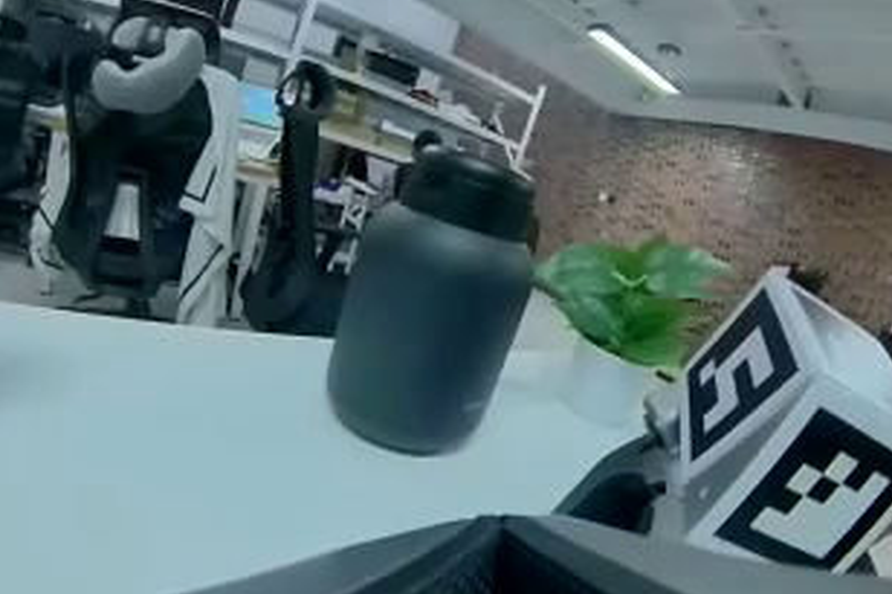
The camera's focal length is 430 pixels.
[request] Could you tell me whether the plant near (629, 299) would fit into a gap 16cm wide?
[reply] Yes.
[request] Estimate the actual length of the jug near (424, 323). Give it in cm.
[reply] I'd guess 21.7cm.
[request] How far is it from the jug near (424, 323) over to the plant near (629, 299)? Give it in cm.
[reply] 25.9cm
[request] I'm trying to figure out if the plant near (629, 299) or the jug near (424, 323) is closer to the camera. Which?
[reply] I'd say the jug.
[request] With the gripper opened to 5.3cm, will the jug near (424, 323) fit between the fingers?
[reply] No.
